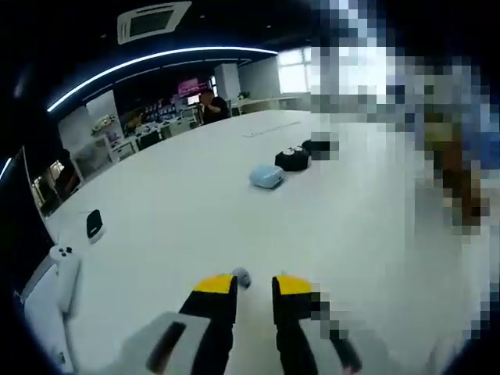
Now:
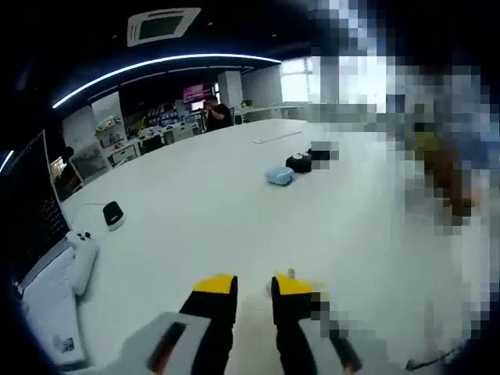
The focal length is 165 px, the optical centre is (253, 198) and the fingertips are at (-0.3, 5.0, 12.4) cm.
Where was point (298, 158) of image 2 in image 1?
[290, 154]
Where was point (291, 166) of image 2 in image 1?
[280, 165]
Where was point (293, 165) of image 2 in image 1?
[283, 162]
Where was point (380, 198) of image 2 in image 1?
[383, 196]
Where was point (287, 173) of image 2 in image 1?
[275, 174]
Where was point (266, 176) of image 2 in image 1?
[251, 179]
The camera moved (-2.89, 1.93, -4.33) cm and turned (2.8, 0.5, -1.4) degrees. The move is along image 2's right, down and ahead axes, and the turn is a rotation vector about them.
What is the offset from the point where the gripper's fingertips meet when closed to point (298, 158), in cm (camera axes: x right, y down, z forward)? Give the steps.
Same point in image 1: (290, 154)
Lens distortion: small
With the camera's turn undone = (290, 154) rotated by (-2.8, -0.5, 1.4) degrees = (289, 163)
Parallax in x = 289 - 298 = -9 px, too small to triangulate
Estimated depth: about 33.4 cm
Right of the camera: about 9.6 cm
Down from the camera: about -8.3 cm
Offset = (right, down, depth) - fingertips = (9.6, -8.3, 33.4) - (-0.3, 5.0, 12.4) = (9.9, -13.3, 21.0) cm
Between the fingers? no
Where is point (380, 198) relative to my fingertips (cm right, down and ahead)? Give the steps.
Same point in image 1: (383, 196)
Lens distortion: too large to triangulate
Estimated depth: about 23.1 cm
Right of the camera: about 22.8 cm
Down from the camera: about 0.1 cm
Offset = (right, down, depth) - fingertips = (22.8, 0.1, 23.1) - (-0.3, 5.0, 12.4) = (23.1, -4.9, 10.7) cm
Between the fingers? no
